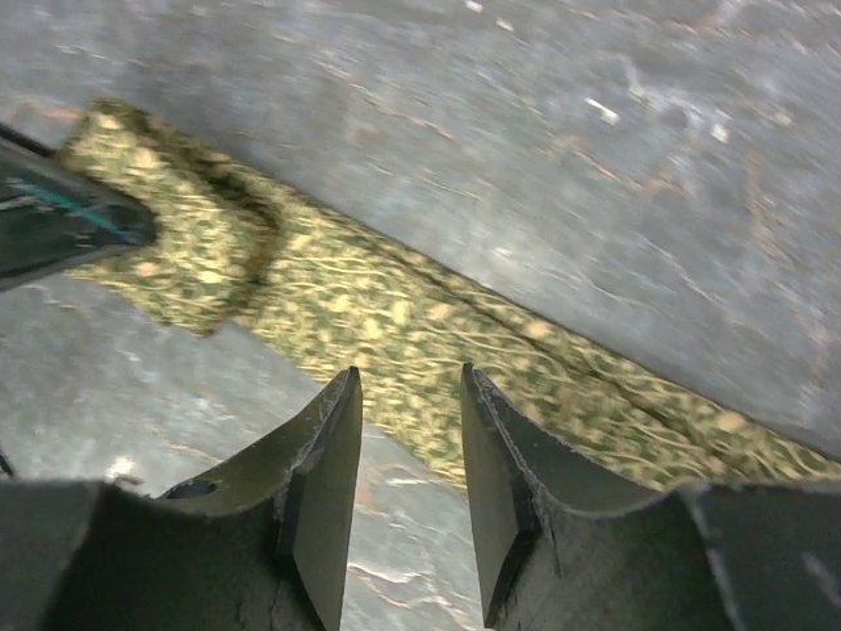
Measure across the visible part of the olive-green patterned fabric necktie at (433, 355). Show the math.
Physical span: about 6.0 cm
Edge pixels: (392, 437), (471, 281)
Span in pixels = sqrt((471 - 392)^2 + (437 - 281)^2) = 175 px
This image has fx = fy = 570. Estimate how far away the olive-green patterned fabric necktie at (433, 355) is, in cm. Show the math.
Distance = focal length * physical span / span in pixels = 570 * 6.0 / 175 = 19.5 cm
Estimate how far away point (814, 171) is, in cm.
15.3
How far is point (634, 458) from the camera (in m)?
0.16
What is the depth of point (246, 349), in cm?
22.5
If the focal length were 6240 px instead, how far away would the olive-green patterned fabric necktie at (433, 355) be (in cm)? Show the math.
Distance = focal length * physical span / span in pixels = 6240 * 6.0 / 175 = 213.9 cm
